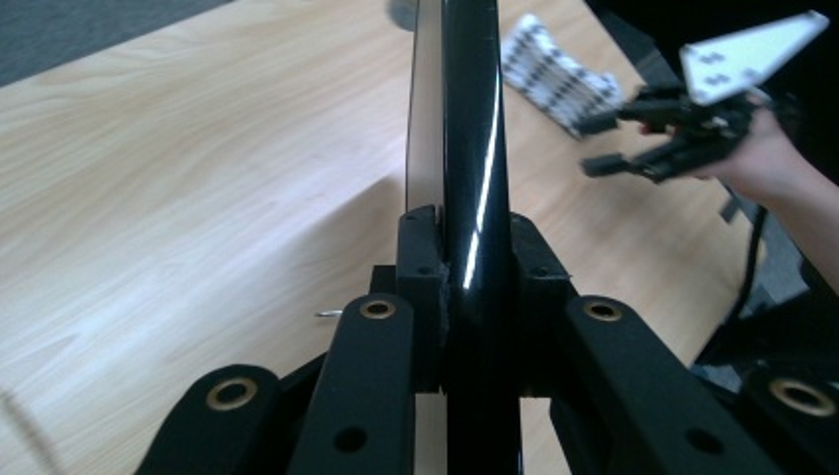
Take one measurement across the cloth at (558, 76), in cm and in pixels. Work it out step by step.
True size ≈ 6.1 cm
Edges: (536, 103), (573, 59)
Size in pixels = √((573 − 536)² + (103 − 59)²) = 57 px
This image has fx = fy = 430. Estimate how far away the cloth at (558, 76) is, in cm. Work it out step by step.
Depth = focal length × true size ÷ size in pixels = 430 × 6.1 ÷ 57 = 46.0 cm
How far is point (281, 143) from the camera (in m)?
0.396
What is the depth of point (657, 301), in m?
0.496
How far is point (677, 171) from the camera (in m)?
0.375
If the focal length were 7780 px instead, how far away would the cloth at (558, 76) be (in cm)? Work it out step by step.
Depth = focal length × true size ÷ size in pixels = 7780 × 6.1 ÷ 57 = 832.6 cm
